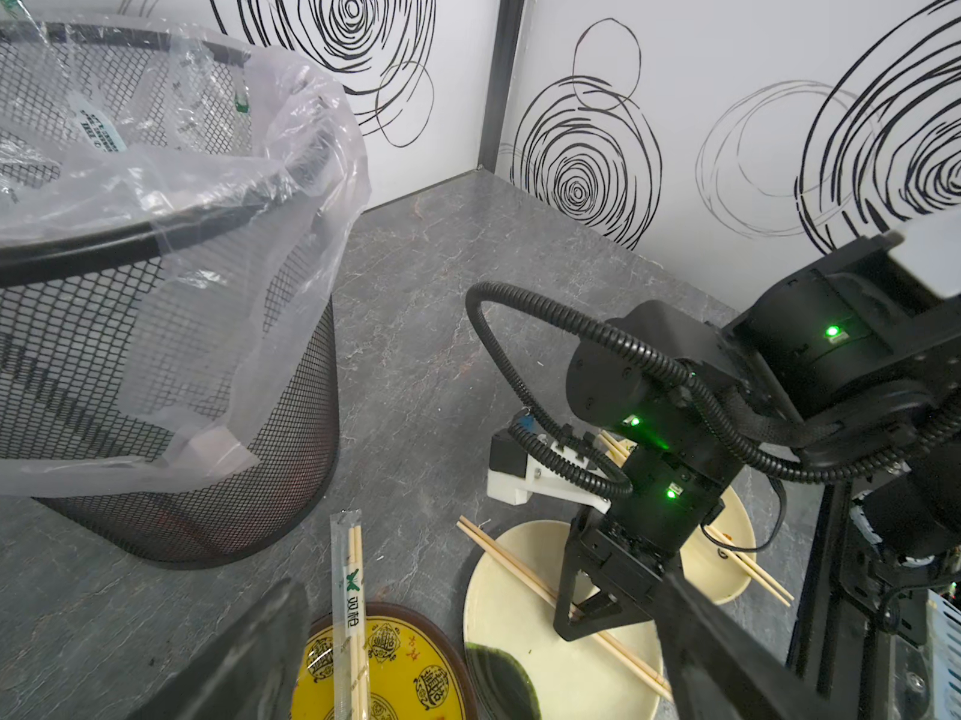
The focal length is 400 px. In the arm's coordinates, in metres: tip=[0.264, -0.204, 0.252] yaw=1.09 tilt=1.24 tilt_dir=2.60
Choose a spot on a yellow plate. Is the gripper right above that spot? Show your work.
Yellow plate: at (405, 677)
Spot straight below the gripper: (422, 710)
Gap right in the picture ≈ -0.013 m
Gap up in the picture ≈ 0.017 m
Picture right, in the arm's axes = (cos(yaw), sin(yaw)) = (cos(1.09), sin(1.09)) = (0.462, 0.887)
Picture up, in the arm's axes = (-sin(yaw), cos(yaw)) = (-0.887, 0.462)
Move = gap right × picture right + gap up × picture up = -0.013 × (0.462, 0.887) + 0.017 × (-0.887, 0.462) = (-0.021, -0.004) m
Goal = tip + move = (0.264, -0.204) + (-0.021, -0.004) = (0.243, -0.208) m
Distance to move = √((-0.021)² + (-0.004)²) = 0.021 m
Lined up (within 0.02 m)? 0.021 ≥ 0.02, so no
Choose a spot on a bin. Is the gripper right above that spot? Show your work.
Bin: at (31, 386)
Spot straight below the gripper: (422, 710)
Gap right in the picture ≈ -0.151 m
Gap up in the picture ≈ 0.061 m
Picture right, in the arm's axes = (cos(yaw), sin(yaw)) = (cos(1.09), sin(1.09)) = (0.462, 0.887)
Picture up, in the arm's axes = (-sin(yaw), cos(yaw)) = (-0.887, 0.462)
Move = gap right × picture right + gap up × picture up = -0.151 × (0.462, 0.887) + 0.061 × (-0.887, 0.462) = (-0.124, -0.106) m
Goal = tip + move = (0.264, -0.204) + (-0.124, -0.106) = (0.140, -0.310) m
Distance to move = √((-0.124)² + (-0.106)²) = 0.163 m
Lined up (within 0.02 m)? 0.163 ≥ 0.02, so no
